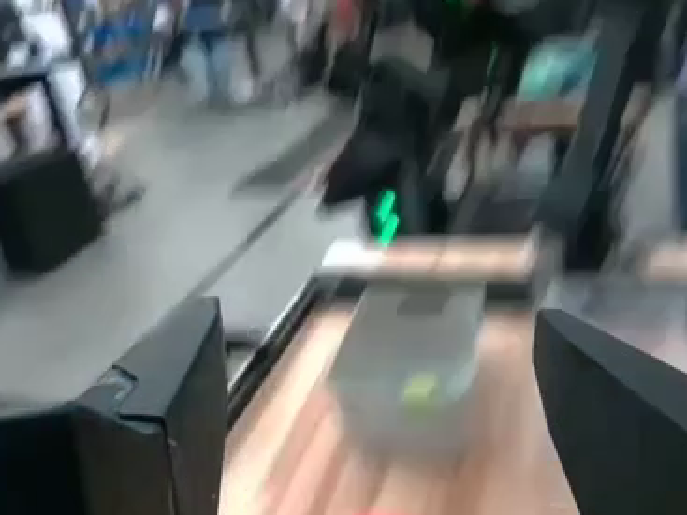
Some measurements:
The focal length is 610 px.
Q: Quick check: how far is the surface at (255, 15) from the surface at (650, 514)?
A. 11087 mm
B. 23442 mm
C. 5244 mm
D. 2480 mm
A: C
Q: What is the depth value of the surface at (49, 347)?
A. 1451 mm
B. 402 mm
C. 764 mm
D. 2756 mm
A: D
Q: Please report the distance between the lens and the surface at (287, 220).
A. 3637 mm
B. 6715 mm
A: A
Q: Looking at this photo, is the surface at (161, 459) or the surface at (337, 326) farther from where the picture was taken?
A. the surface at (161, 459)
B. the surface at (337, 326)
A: B
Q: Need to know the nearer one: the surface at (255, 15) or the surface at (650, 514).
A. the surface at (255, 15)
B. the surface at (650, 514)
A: B
